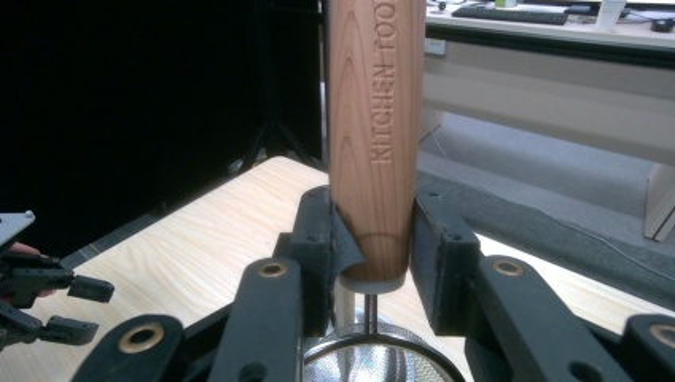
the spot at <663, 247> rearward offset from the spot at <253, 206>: 102 cm.
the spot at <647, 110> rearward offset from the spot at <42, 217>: 45 cm.
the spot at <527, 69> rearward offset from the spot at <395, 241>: 145 cm.
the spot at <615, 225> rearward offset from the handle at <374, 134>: 167 cm.
